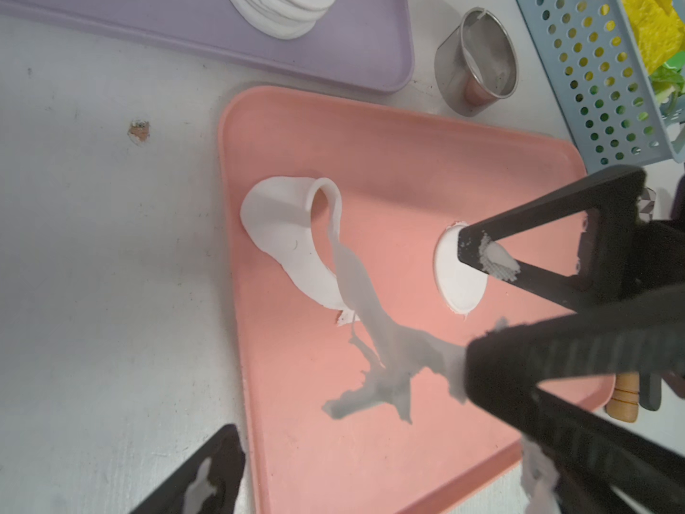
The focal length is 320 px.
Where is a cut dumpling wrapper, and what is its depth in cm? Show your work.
Pixel: (458, 289)
Endpoints: (444, 232), (473, 309)
Apparent span = sqrt((473 - 444)**2 + (309 - 232)**2) = 82 px
Physical span ~ 6.7 cm
Depth = focal length * physical span / apparent span = 320 * 6.7 / 82 = 26.1 cm
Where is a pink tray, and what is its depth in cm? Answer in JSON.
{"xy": [377, 165], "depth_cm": 25.1}
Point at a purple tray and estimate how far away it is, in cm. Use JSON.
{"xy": [81, 7], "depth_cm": 16.8}
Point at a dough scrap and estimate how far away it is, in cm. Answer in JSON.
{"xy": [279, 234], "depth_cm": 20.3}
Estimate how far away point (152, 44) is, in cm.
18.2
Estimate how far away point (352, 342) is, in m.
0.221
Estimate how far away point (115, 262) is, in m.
0.163
